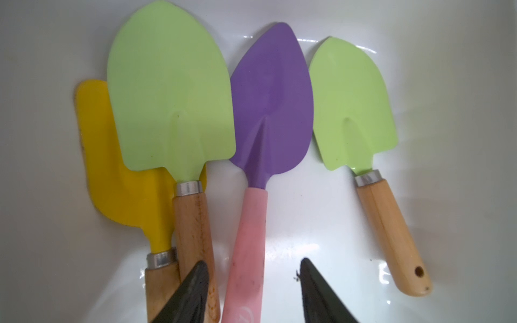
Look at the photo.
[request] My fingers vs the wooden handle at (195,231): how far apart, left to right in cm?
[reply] left: 3.7 centimeters
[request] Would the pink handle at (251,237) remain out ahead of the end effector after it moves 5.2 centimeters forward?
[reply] no
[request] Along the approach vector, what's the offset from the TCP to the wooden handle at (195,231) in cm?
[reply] 2.2 centimeters
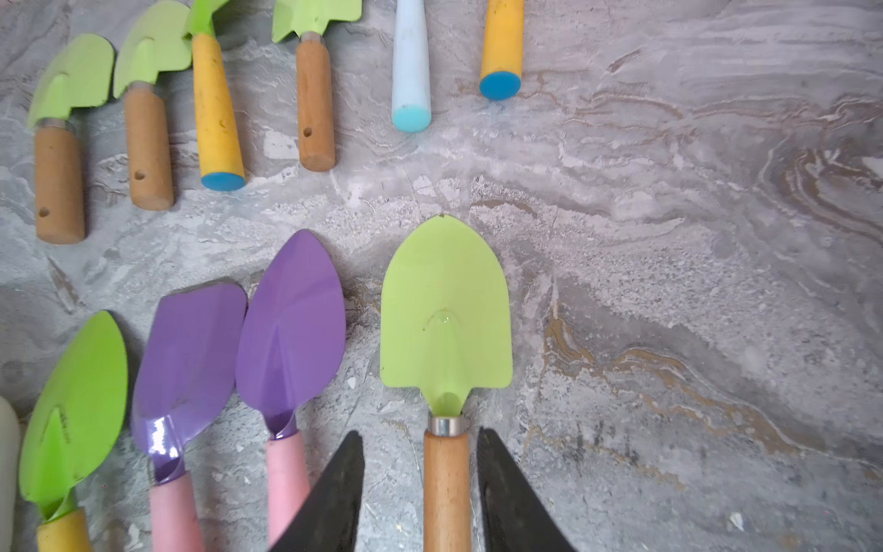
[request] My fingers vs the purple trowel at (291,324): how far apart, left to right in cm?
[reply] left: 7.5 centimeters
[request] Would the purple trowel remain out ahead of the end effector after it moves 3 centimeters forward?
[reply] yes
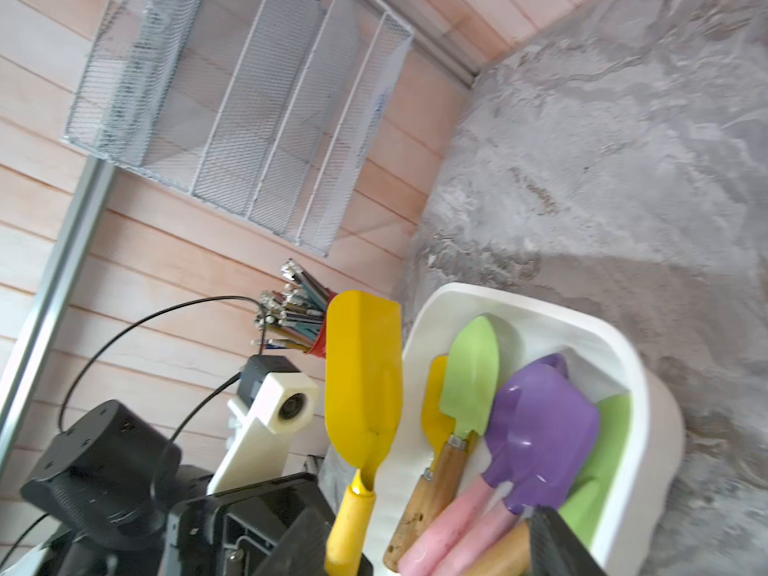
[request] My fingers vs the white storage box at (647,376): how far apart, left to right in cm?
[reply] right: 9.8 centimeters
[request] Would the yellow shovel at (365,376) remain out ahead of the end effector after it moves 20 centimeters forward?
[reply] no
